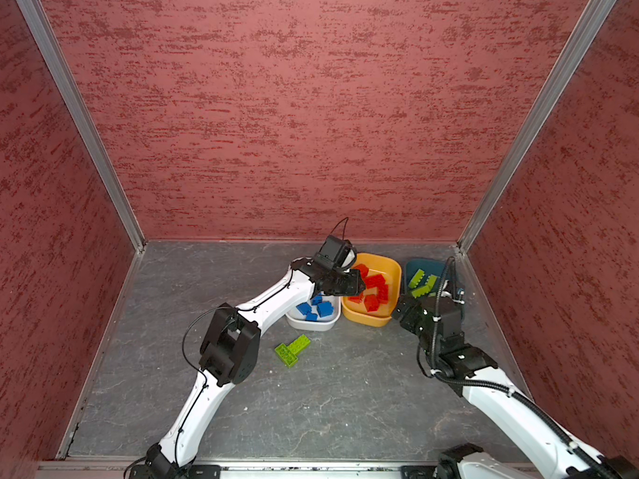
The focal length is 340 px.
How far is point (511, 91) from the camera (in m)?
0.871
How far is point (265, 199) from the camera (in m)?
1.122
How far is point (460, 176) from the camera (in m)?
1.066
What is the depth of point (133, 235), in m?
1.224
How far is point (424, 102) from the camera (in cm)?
88.3
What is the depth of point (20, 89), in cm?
71.1
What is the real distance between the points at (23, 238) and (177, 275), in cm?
46.6
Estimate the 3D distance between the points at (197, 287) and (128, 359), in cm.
29.3
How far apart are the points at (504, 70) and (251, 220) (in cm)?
80.7
